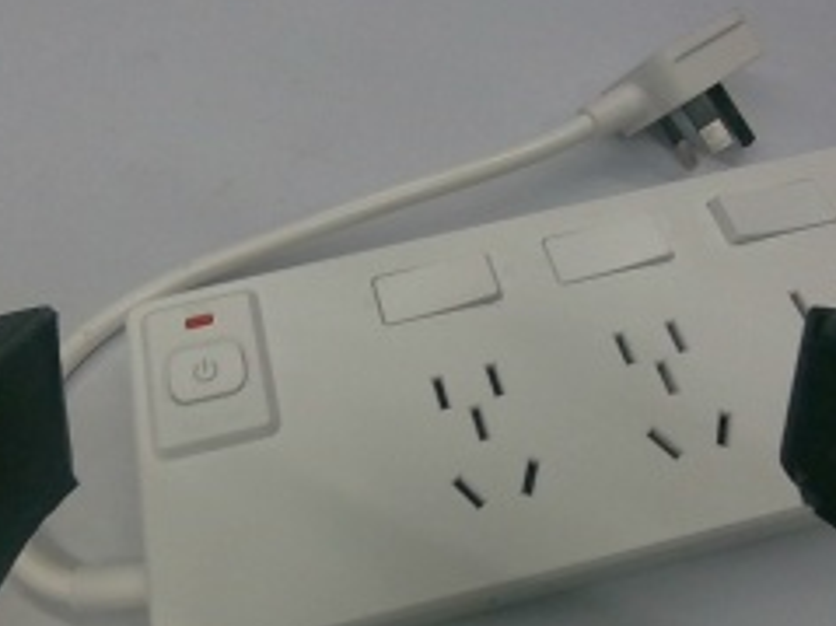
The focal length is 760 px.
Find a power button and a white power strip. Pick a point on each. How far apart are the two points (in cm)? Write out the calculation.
Power button: pixel (208, 375), depth: about 17.7 cm
White power strip: pixel (589, 445), depth: about 16.6 cm
Offset in the image plane: about 8.6 cm
Depth offset = 17.7 - 16.6 = 1.1 cm
Straight-line distance = sqrt(offset in the image plane^2 + depth offset^2) = sqrt(8.6^2 + 1.1^2) = 8.7 cm
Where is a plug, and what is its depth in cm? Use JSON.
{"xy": [694, 106], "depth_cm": 21.8}
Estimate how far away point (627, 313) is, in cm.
18.1
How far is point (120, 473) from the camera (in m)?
0.194
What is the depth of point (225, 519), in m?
0.163
